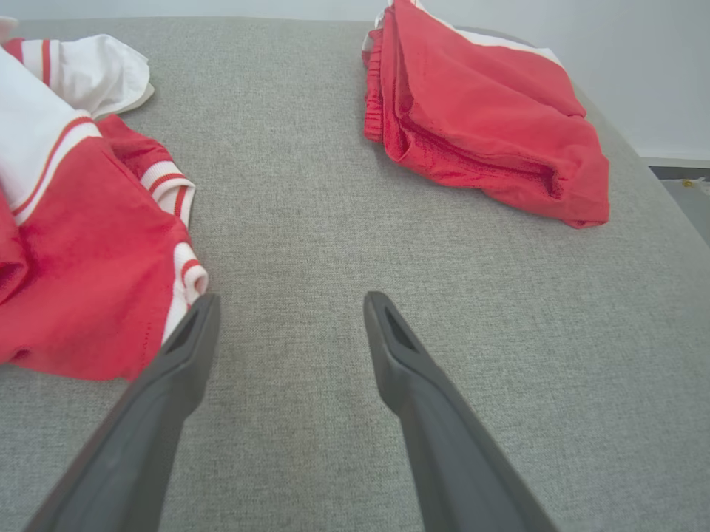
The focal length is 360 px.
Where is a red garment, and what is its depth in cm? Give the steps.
Position in the image: (475, 113)
Opposite edges: (368, 70), (607, 161)
Size in the image = sqrt((607 - 368)^2 + (161 - 70)^2) = 256 px
Physical size: about 15.2 cm
Distance from the camera = focal length * physical size / size in the image = 360 * 15.2 / 256 = 21.4 cm
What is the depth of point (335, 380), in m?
0.16
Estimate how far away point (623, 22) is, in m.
0.50
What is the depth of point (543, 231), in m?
0.21
